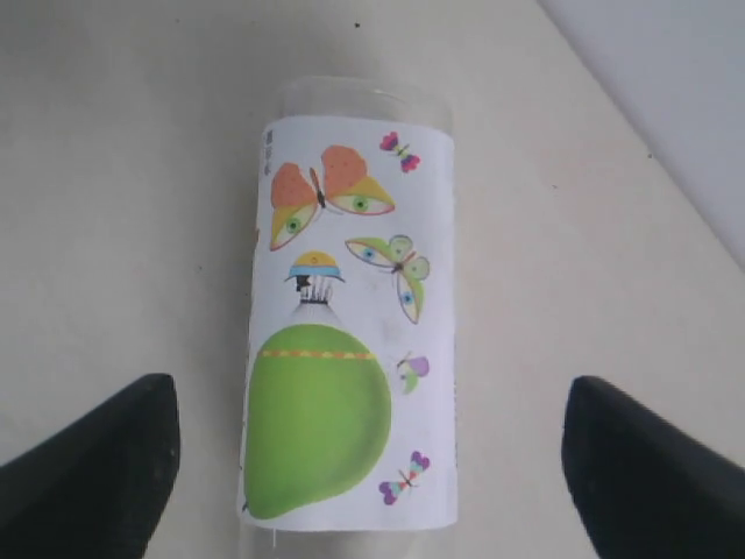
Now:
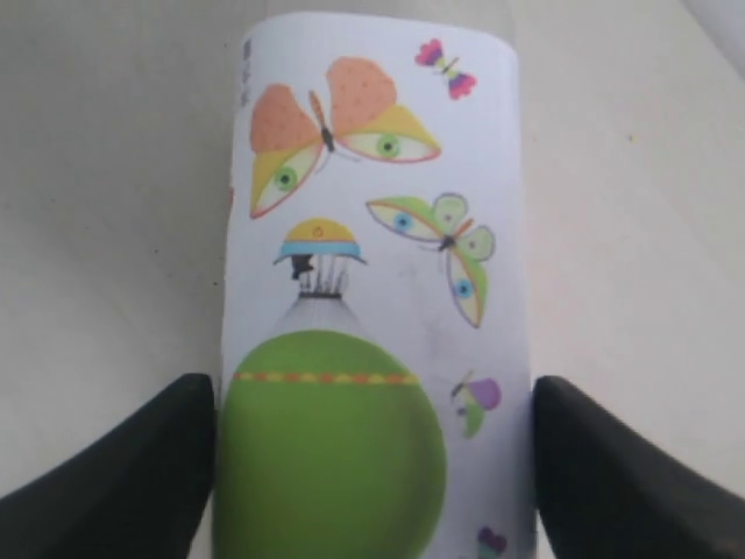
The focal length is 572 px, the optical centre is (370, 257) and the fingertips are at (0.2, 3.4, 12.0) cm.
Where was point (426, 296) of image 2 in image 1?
[386, 302]
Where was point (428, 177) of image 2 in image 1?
[386, 224]
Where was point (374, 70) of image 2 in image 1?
[352, 153]
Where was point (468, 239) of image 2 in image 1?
[411, 265]
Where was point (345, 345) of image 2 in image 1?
[329, 333]
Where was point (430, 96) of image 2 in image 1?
[388, 170]
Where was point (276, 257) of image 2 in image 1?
[286, 277]
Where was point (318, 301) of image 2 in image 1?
[312, 305]
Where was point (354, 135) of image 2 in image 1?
[338, 197]
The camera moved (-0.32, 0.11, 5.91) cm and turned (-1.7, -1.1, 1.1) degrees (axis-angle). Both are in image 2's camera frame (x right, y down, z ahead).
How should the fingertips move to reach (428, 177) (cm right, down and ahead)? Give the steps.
Match in image 1: (386, 224)
Lens distortion: small
Corrected for the turn = (386, 224) rotated by (1.7, 1.1, -1.1) degrees = (396, 207)
Shift in x = 396 − 428 = -32 px
Pixels from centre = 396 − 370 = 26 px
Depth = (focal length × move right − pixels from centre × move ahead) ÷ shift = (572 × (-0.32) − 26 × 5.91) ÷ (-32) = (-183.04 − 153.66) ÷ (-32) = -336.7 ÷ (-32) = 10.5 cm
Right of the camera = (x − centre x) × depth ÷ focal length = (428 − 370) × 10.5 ÷ 572 = 1.1 cm
Down from the camera = (y − centre y) × depth ÷ focal length = (177 − 257) × 10.5 ÷ 572 = -1.5 cm
Offset = (right, down, depth) − fingertips = (1.1, -1.5, 10.5) − (0.2, 3.4, 12.0) = (0.9, -4.9, -1.5) cm
Is that point where the fingertips would close? no
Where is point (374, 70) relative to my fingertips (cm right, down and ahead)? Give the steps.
Match in image 1: (352, 153)
Lens distortion: small
Corrected for the turn = (352, 153) rotated by (1.7, 1.1, -1.1) degrees = (361, 136)
Shift in y = 136 − 70 = 66 px
Pixels from centre = 136 − 257 = -121 px
Depth = (focal length × move down − pixels from centre × move ahead) ÷ shift = (572 × 0.11 − (-121) × 5.91) ÷ 66 = (62.92 − (-715.11)) ÷ 66 = 778.03 ÷ 66 = 11.8 cm
Right of the camera = (x − centre x) × depth ÷ focal length = (374 − 370) × 11.8 ÷ 572 = 0.1 cm
Down from the camera = (y − centre y) × depth ÷ focal length = (70 − 257) × 11.8 ÷ 572 = -3.9 cm
Offset = (right, down, depth) − fingertips = (0.1, -3.9, 11.8) − (0.2, 3.4, 12.0) = (-0.1, -7.3, -0.2) cm
Is that point where the fingertips would close? no
